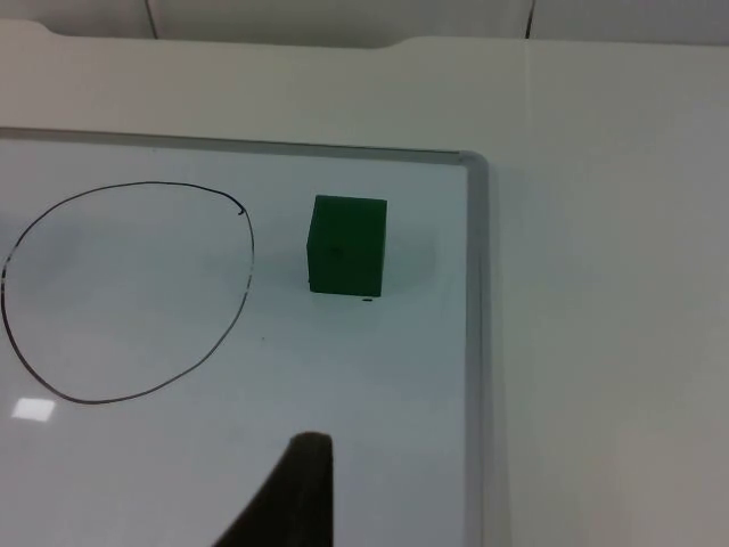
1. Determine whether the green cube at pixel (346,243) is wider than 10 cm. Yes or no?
no
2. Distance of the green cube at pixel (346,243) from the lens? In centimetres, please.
45.3
